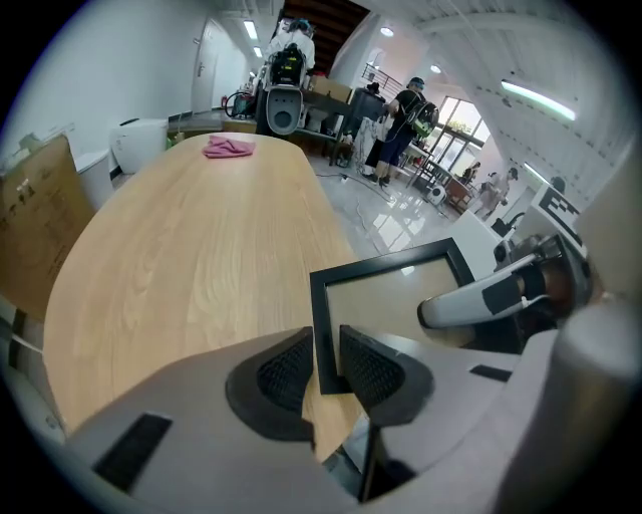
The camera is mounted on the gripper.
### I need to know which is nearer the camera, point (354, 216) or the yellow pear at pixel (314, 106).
No yellow pear in view.

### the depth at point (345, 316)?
122 mm.

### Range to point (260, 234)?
202 mm.

